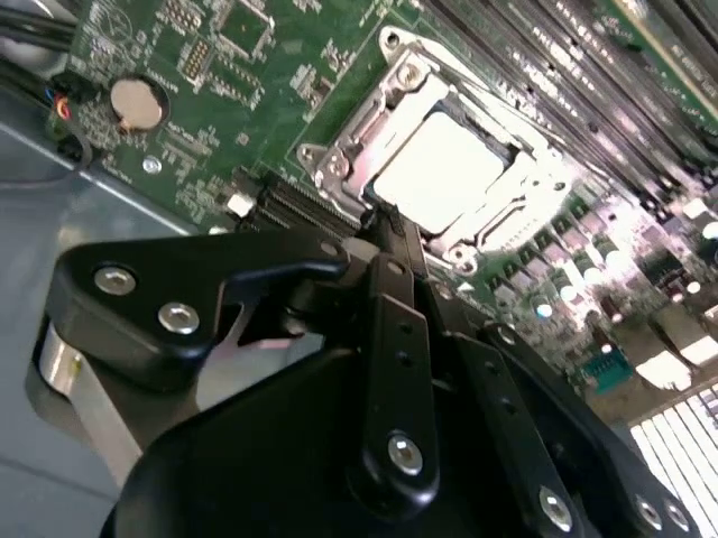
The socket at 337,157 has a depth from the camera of 0.18 metres.
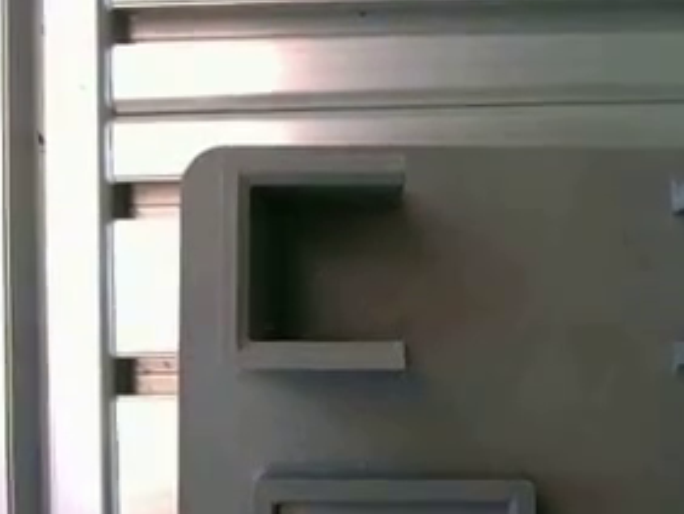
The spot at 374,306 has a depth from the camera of 0.21 metres.
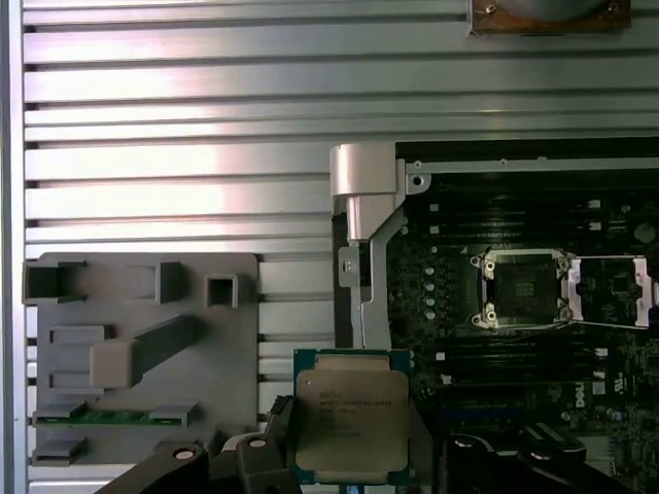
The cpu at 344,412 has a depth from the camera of 0.15 metres.
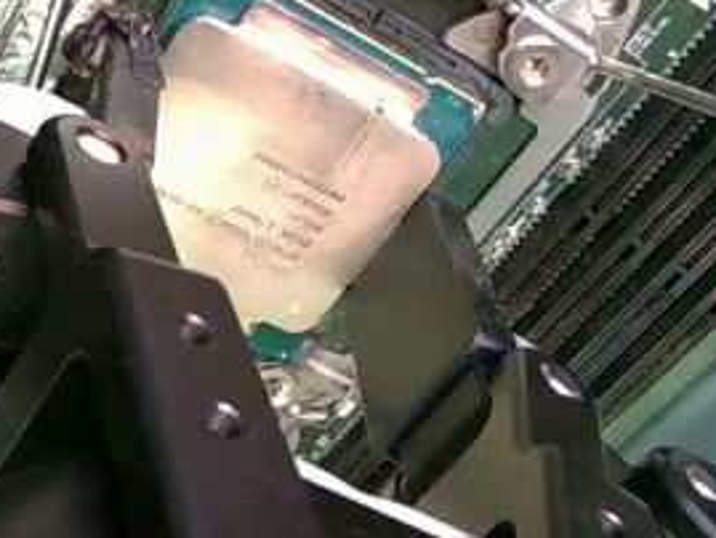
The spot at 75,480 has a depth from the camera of 0.08 metres.
